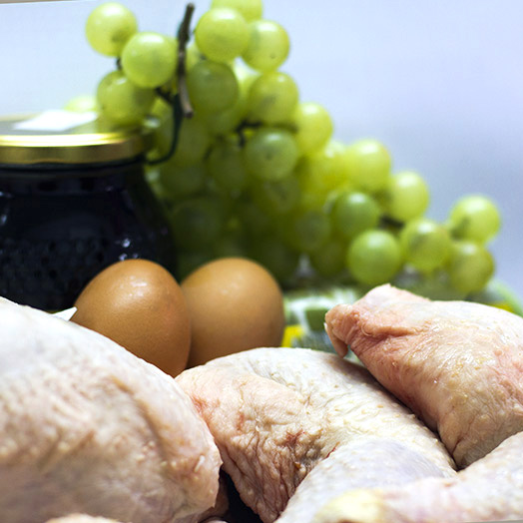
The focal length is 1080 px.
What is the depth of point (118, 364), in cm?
34.8
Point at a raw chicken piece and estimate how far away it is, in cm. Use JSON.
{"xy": [355, 474], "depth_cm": 34.2}
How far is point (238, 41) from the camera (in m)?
0.527
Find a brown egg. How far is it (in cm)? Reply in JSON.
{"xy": [139, 312], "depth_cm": 43.6}
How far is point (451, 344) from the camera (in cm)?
38.8
